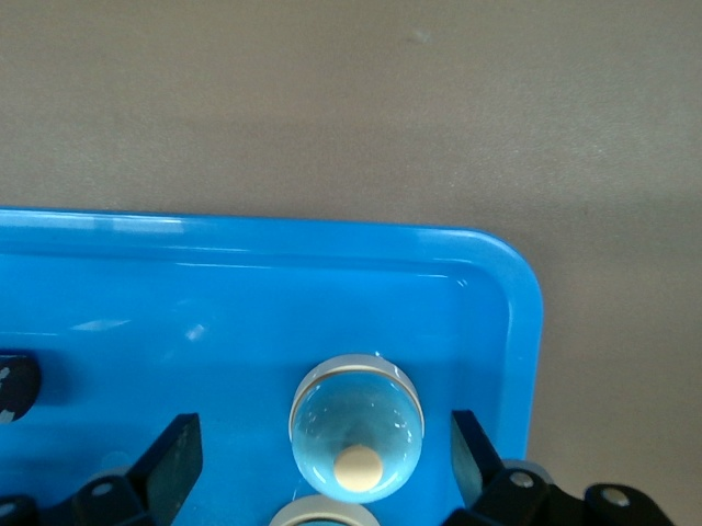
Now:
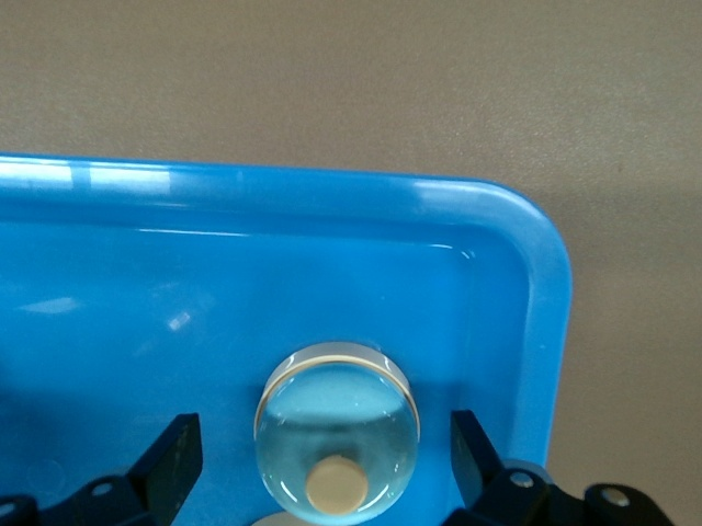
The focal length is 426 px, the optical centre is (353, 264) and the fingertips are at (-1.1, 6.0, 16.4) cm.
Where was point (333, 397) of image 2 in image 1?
[353, 399]
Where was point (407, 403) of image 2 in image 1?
[413, 403]
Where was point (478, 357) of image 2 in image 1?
[470, 365]
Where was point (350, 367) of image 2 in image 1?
[366, 375]
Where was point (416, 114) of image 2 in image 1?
[417, 170]
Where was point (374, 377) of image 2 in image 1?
[386, 383]
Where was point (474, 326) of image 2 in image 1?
[466, 340]
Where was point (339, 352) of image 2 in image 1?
[357, 362]
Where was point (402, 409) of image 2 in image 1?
[409, 408]
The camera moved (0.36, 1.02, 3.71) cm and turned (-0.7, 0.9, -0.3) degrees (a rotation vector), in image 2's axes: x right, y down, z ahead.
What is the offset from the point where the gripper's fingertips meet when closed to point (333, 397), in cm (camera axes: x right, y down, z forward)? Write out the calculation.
Match in image 1: (353, 399)
Lens distortion: small, but the parallax is too slight for a reliable depth
Depth ≈ 14.0 cm
Right of the camera = (x - centre x) · depth / focal length = (333 - 353) · 14.0 / 426 = -0.7 cm
Down from the camera = (y - centre y) · depth / focal length = (397 - 264) · 14.0 / 426 = 4.4 cm
Offset = (right, down, depth) - fingertips = (-0.7, 4.4, 14.0) - (-1.1, 6.0, 16.4) = (0.4, -1.6, -2.4) cm
Is that point where the fingertips would close? no
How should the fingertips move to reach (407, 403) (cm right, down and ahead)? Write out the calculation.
Match in image 1: (413, 403)
Lens distortion: small
With the camera's turn undone = (413, 403) rotated by (0.7, -0.9, 0.3) degrees = (405, 397)
Parallax in y = 397 - 403 = -6 px, too small to triangulate
Depth ≈ 15.0 cm
Right of the camera = (x - centre x) · depth / focal length = (407 - 353) · 15.0 / 426 = 1.9 cm
Down from the camera = (y - centre y) · depth / focal length = (403 - 264) · 15.0 / 426 = 4.9 cm
Offset = (right, down, depth) - fingertips = (1.9, 4.9, 15.0) - (-1.1, 6.0, 16.4) = (3.0, -1.1, -1.4) cm
Is that point where the fingertips would close? maybe
